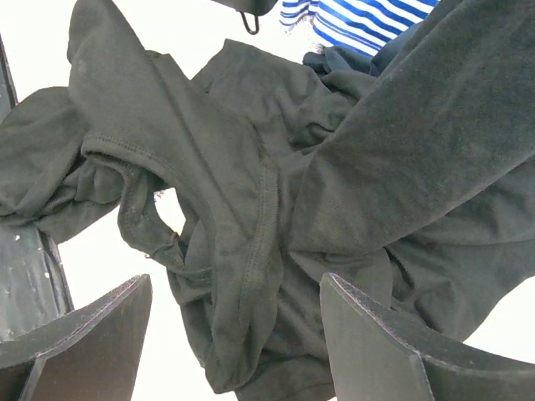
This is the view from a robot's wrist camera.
Tell me whether the black cloth at (412, 191) is left or right of the end effector. Answer: Right
How far does the camera sit from the black cloth at (412, 191)? Answer: Approximately 0.194 m
